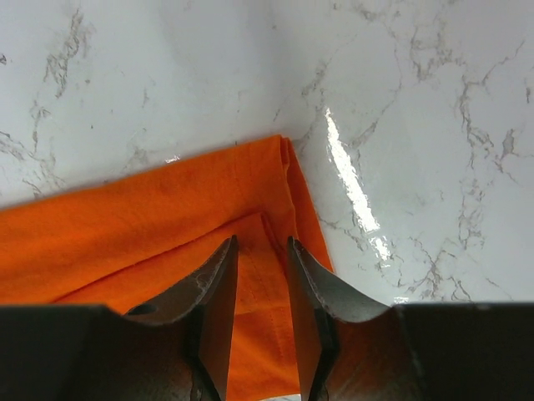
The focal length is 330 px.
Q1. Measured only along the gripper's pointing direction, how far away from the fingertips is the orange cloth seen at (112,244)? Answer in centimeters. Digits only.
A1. 1.3

